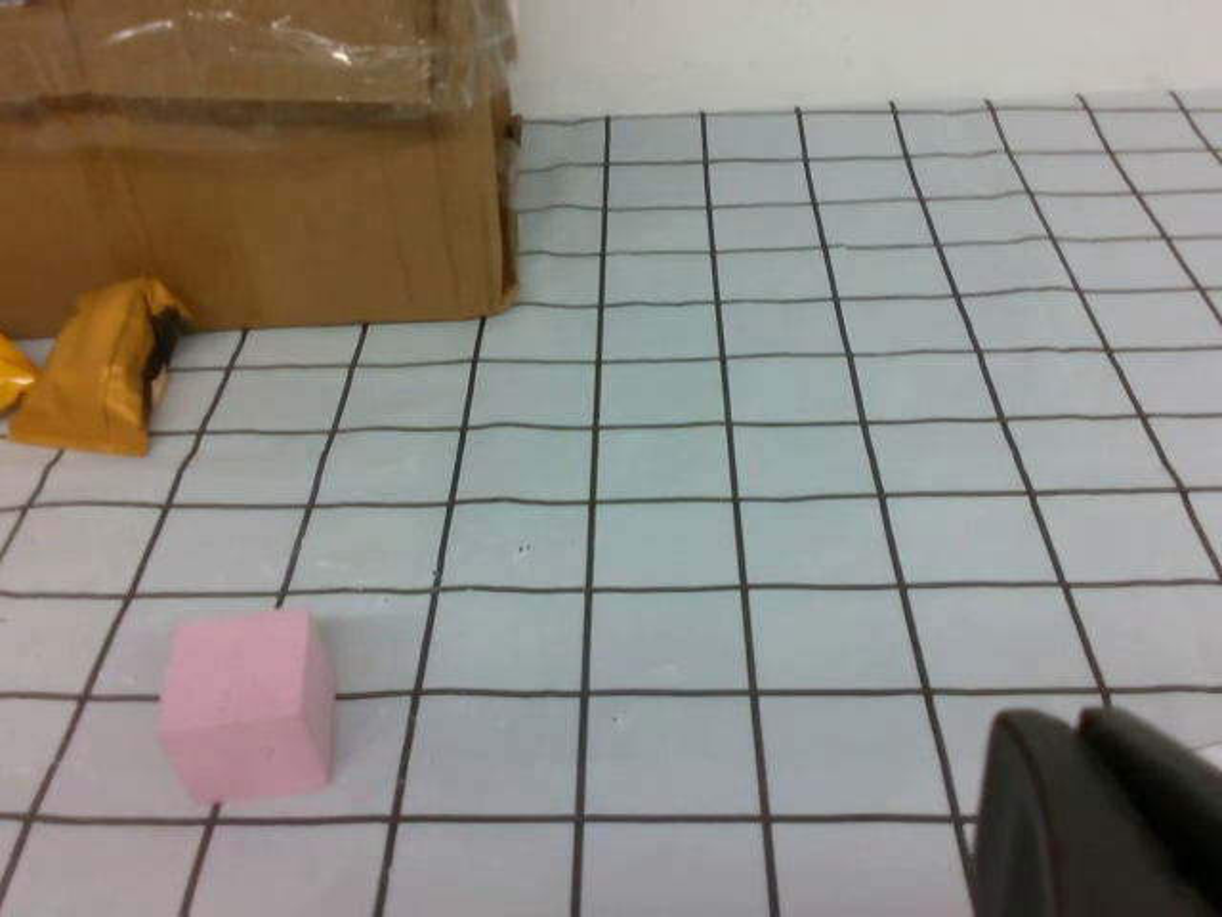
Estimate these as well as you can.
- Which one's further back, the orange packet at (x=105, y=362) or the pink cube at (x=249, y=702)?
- the orange packet
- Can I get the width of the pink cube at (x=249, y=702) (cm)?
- ~5.2 cm
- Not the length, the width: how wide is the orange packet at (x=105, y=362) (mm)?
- ~42 mm
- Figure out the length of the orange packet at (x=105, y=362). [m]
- ~0.065 m
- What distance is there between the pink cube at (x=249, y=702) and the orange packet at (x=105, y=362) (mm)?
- ~169 mm
